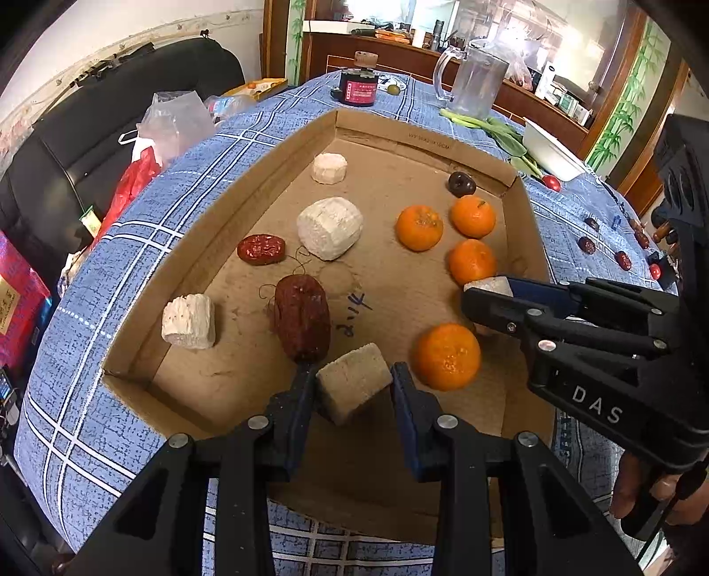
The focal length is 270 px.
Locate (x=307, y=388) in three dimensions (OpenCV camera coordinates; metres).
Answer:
(-0.017, 0.034, 0.097)

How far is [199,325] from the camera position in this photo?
11.3cm

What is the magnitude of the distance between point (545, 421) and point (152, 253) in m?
0.255

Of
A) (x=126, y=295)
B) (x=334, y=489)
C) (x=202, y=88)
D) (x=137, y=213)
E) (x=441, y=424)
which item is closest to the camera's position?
(x=441, y=424)

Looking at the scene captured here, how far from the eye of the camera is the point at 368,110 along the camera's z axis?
313mm

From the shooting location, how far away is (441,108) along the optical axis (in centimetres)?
39.7

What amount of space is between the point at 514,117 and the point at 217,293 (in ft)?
3.521

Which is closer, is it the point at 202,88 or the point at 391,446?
the point at 391,446

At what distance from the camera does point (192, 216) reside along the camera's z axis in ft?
0.563

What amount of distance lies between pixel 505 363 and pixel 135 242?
0.265m

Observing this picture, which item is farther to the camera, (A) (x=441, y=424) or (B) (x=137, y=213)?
(B) (x=137, y=213)

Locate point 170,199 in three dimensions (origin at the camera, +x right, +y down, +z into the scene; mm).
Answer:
(-148, -80, 174)

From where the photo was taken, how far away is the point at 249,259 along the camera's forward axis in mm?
152

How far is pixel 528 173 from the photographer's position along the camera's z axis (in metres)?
0.305

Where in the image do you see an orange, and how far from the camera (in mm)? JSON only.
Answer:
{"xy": [448, 356], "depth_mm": 117}

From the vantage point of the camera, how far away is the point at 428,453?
0.217 feet

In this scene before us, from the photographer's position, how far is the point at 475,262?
0.507 ft

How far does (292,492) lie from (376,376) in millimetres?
57
